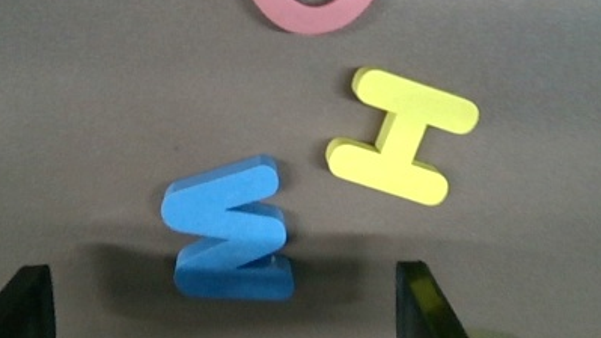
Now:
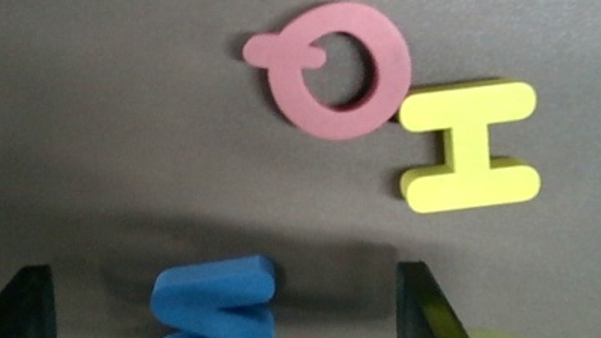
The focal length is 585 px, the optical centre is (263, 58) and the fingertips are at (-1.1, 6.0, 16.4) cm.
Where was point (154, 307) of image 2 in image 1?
[167, 220]
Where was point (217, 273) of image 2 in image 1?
[222, 176]
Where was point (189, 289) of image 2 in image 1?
[198, 195]
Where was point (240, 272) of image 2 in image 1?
[243, 171]
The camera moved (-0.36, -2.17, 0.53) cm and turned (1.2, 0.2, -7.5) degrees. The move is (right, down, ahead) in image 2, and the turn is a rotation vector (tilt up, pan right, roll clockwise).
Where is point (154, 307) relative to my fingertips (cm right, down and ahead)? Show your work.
Same point in image 1: (167, 220)
Lens distortion: small
Without the rotation = (167, 220) rotated by (-1.2, -0.2, 7.5) degrees = (143, 219)
Shift in y = 219 − 307 = -88 px
Pixels from centre = 219 − 58 = 161 px
Depth = (focal length × move down − pixels from centre × move ahead) ÷ shift = (585 × (-2.17) − 161 × 0.53) ÷ (-88) = (-1269.45 − 85.33) ÷ (-88) = -1354.78 ÷ (-88) = 15.4 cm
Right of the camera = (x − centre x) × depth ÷ focal length = (154 − 263) × 15.4 ÷ 585 = -2.9 cm
Down from the camera = (y − centre y) × depth ÷ focal length = (307 − 58) × 15.4 ÷ 585 = 6.6 cm
Offset = (right, down, depth) − fingertips = (-2.9, 6.6, 15.4) − (-1.1, 6.0, 16.4) = (-1.8, 0.6, -1.0) cm
If I closed now, would that point be between the fingertips? yes
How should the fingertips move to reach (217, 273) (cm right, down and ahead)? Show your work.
Same point in image 1: (222, 176)
Lens distortion: small
Without the rotation = (222, 176) rotated by (-1.2, -0.2, 7.5) degrees = (204, 182)
Shift in y = 182 − 273 = -91 px
Pixels from centre = 182 − 58 = 124 px
Depth = (focal length × move down − pixels from centre × move ahead) ÷ shift = (585 × (-2.17) − 124 × 0.53) ÷ (-91) = (-1269.45 − 65.72) ÷ (-91) = -1335.17 ÷ (-91) = 14.7 cm
Right of the camera = (x − centre x) × depth ÷ focal length = (217 − 263) × 14.7 ÷ 585 = -1.2 cm
Down from the camera = (y − centre y) × depth ÷ focal length = (273 − 58) × 14.7 ÷ 585 = 5.4 cm
Offset = (right, down, depth) − fingertips = (-1.2, 5.4, 14.7) − (-1.1, 6.0, 16.4) = (-0.1, -0.6, -1.7) cm
If I closed now, would that point be between the fingertips? yes
